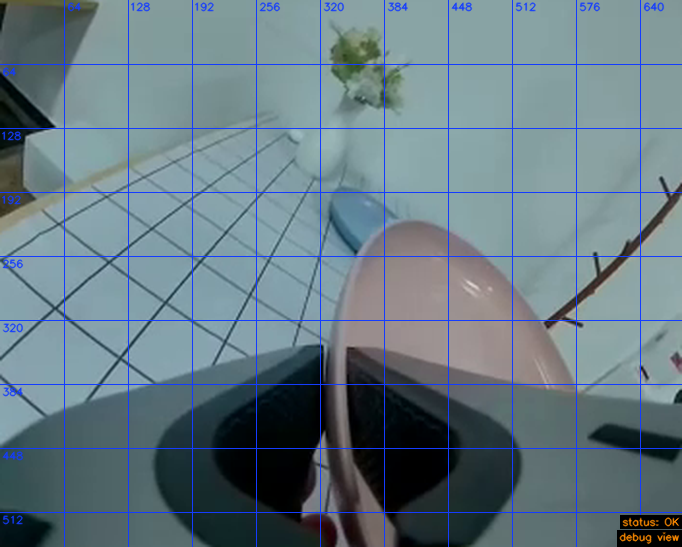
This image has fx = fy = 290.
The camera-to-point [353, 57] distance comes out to 45.1 cm.
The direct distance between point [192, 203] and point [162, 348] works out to 20.3 cm.
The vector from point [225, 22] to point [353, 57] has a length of 58.0 cm.
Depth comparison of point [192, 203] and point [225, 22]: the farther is point [225, 22].
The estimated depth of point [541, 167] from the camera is 84.0 cm.
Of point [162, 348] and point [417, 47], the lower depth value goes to point [162, 348].
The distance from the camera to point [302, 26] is 65.8 cm.
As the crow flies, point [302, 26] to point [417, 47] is 35.4 cm.
